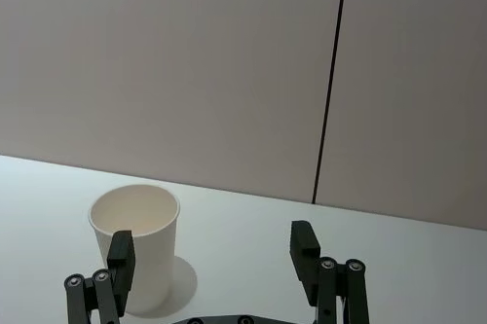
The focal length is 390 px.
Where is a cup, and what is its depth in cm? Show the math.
Location: (145, 209)
Endpoints: (125, 187), (164, 298)
Size in the image = sqrt((164 - 125)**2 + (298 - 187)**2) = 118 px
Physical size ~ 12.4 cm
Distance from the camera = focal length * physical size / size in the image = 390 * 12.4 / 118 = 41.0 cm
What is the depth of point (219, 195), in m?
0.60
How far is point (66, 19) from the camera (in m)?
0.56
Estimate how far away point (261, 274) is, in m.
0.45
